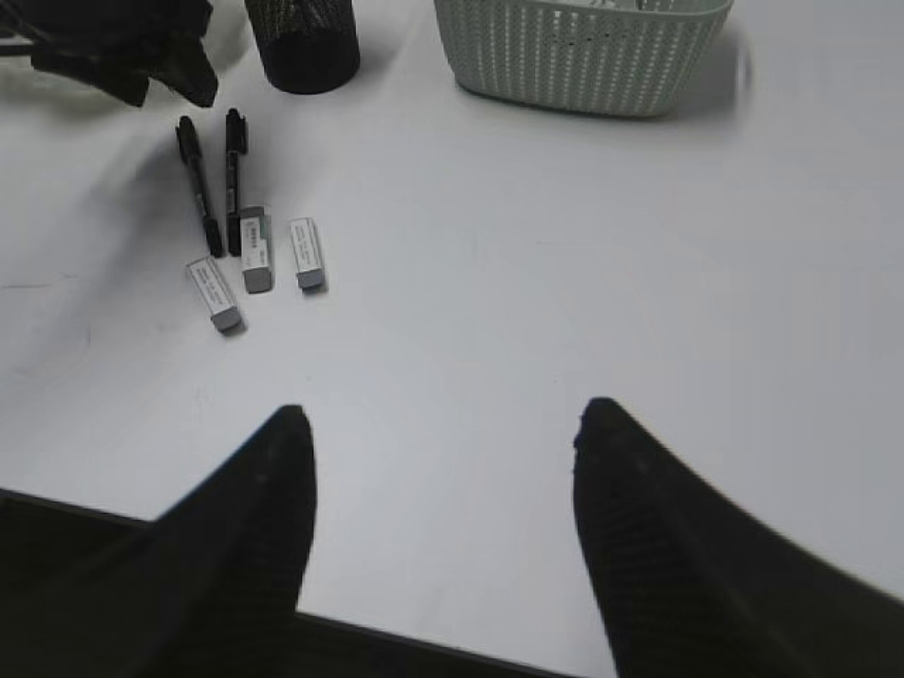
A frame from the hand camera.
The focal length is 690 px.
Prompt: To get my fingers lined up with the eraser near 205,274, which way and how far do I move sideways?
A. 0.14 metres to the left
B. 0.14 metres to the right
Response: A

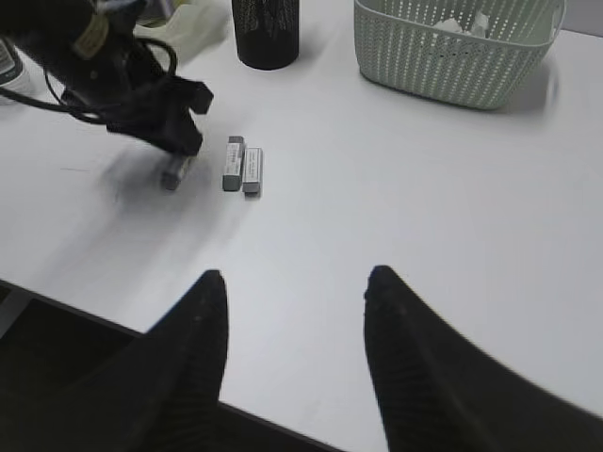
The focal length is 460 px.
Prompt: To get my fingers lined up with the eraser near 236,150, which way and how far do I move sideways?
A. 0.06 metres to the right
B. 0.06 metres to the left
Response: B

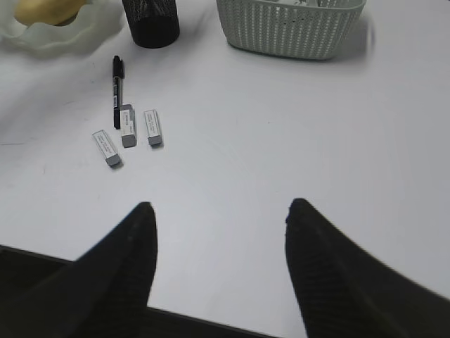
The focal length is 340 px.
Prompt: To get my fingers lined up with the eraser near 102,139, which way and how far do I move sideways?
A. 0.14 metres to the left
B. 0.14 metres to the right
Response: A

